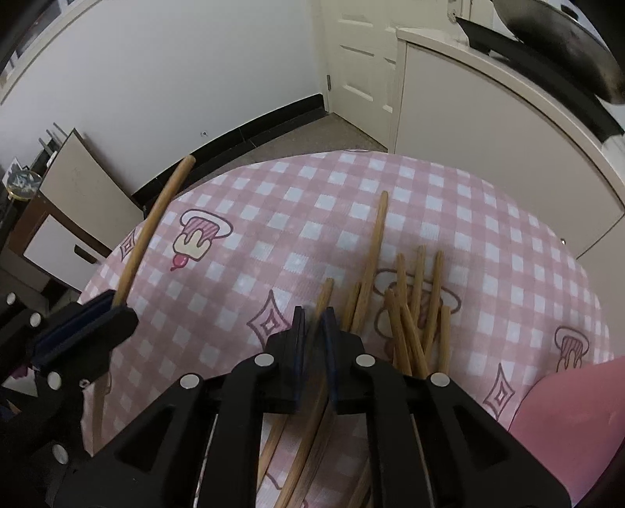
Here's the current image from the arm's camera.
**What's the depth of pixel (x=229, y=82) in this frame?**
approximately 1009 mm

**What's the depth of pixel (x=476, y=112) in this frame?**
approximately 225 mm

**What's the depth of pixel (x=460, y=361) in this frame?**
approximately 103 mm

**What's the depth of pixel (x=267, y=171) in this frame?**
approximately 185 mm

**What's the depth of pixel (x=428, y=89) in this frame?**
approximately 270 mm

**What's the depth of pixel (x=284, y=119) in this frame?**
approximately 1367 mm

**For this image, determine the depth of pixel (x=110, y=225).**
approximately 810 mm

